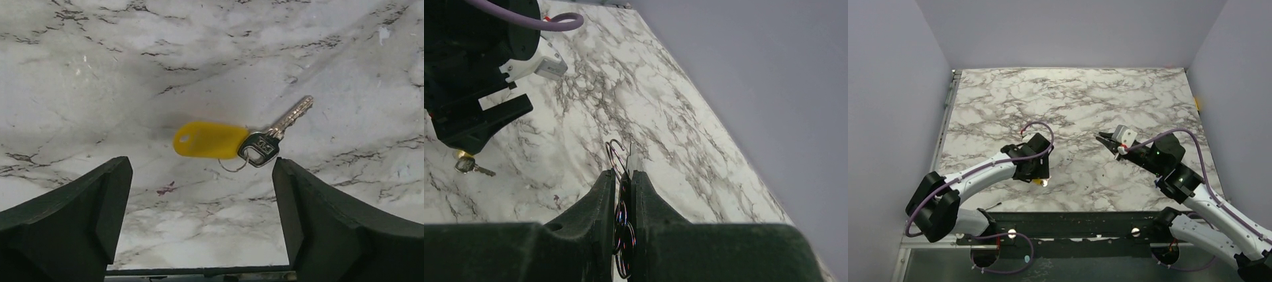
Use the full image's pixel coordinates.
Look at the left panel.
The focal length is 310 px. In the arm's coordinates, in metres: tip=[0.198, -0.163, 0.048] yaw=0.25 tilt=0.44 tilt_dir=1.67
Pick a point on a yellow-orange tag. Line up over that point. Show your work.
Yellow-orange tag: pixel (208, 140)
Going straight down, the gripper lands at: (200, 136)
Offset right in the picture: about 0.005 m
Offset up in the picture: about -0.003 m
Picture right, in the arm's axes = (cos(yaw), sin(yaw)) = (cos(0.25), sin(0.25)) = (0.969, 0.247)
Picture up, in the arm's axes = (-sin(yaw), cos(yaw)) = (-0.247, 0.969)
Move = offset right * picture right + offset up * picture up = 0.005 * (0.969, 0.247) + (-0.003) * (-0.247, 0.969) = (0.006, -0.002) m
Goal = tip + move = (0.198, -0.163) + (0.006, -0.002) = (0.204, -0.165) m
Distance to move = sqrt(0.006^2 + (-0.002)^2) = 0.006 m
Already lined up (within 0.02 m)? 0.006 < 0.02, so yes
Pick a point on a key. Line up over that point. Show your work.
Key: pixel (275, 136)
Going straight down, the gripper lands at: (200, 136)
Offset right in the picture: about 0.044 m
Offset up in the picture: about -0.004 m
Picture right, in the arm's axes = (cos(yaw), sin(yaw)) = (cos(0.25), sin(0.25)) = (0.969, 0.247)
Picture up, in the arm's axes = (-sin(yaw), cos(yaw)) = (-0.247, 0.969)
Move = offset right * picture right + offset up * picture up = 0.044 * (0.969, 0.247) + (-0.004) * (-0.247, 0.969) = (0.044, 0.007) m
Goal = tip + move = (0.198, -0.163) + (0.044, 0.007) = (0.242, -0.156) m
Distance to move = sqrt(0.044^2 + 0.007^2) = 0.045 m
Already lined up (within 0.02 m)? 0.045 >= 0.02, so no
